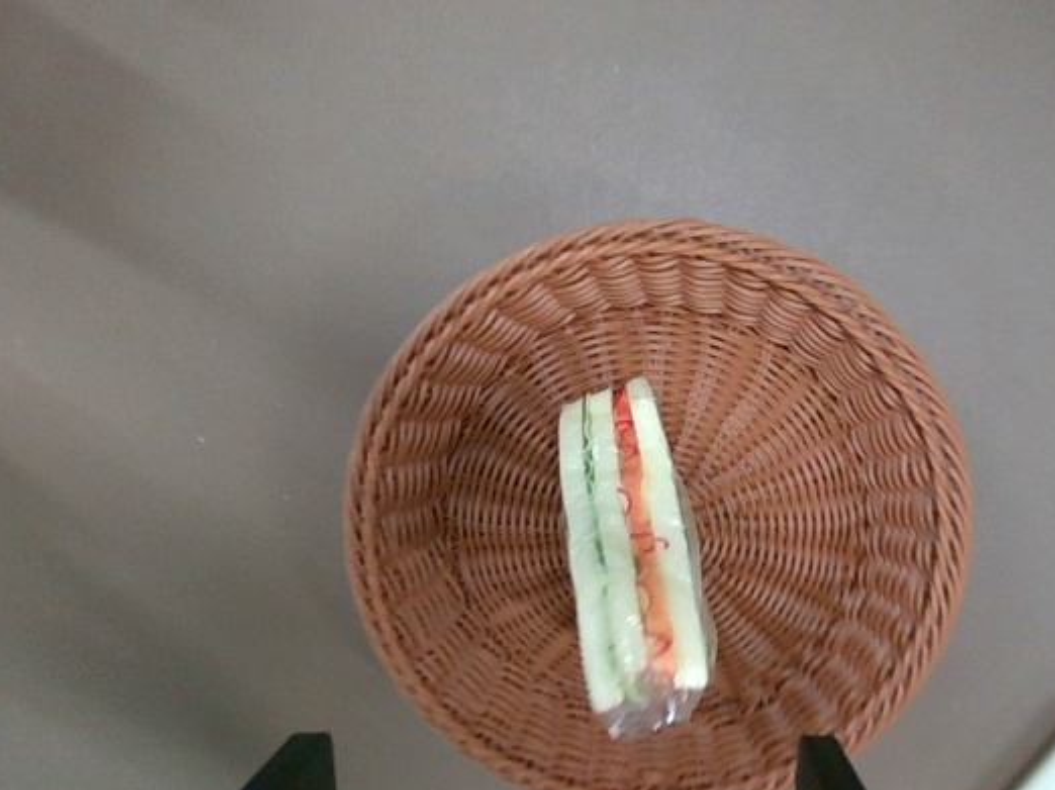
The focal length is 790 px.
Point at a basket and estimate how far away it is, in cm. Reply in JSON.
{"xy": [815, 443], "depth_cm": 39.5}
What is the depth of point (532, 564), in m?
0.42
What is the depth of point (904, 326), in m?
0.39
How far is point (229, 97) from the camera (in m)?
0.38
